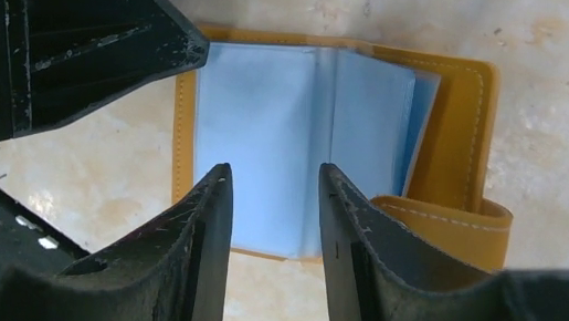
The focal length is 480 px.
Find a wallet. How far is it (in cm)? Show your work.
Position in the image: (299, 102)
Endpoints: (174, 136), (485, 162)
Size in the image = sqrt((485 - 174)^2 + (162 - 136)^2) = 312 px
Physical size: about 13.9 cm
Depth = focal length * physical size / size in the image = 480 * 13.9 / 312 = 21.4 cm
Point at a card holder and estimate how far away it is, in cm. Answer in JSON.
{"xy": [452, 192], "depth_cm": 20.4}
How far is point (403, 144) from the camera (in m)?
0.204
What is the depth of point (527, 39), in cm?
19.4
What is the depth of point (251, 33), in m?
0.214
